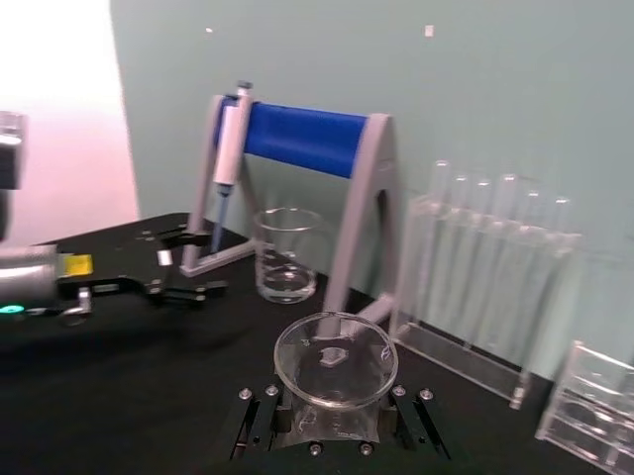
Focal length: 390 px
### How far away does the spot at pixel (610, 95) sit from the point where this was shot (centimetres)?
33.8 cm

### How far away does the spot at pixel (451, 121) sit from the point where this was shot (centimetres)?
43.9 cm

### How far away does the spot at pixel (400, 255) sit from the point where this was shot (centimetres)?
51.4 cm

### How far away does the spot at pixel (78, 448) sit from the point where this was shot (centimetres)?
33.7 cm

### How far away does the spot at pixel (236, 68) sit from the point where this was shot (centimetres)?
66.0 cm

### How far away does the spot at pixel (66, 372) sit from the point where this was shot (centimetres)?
41.8 cm

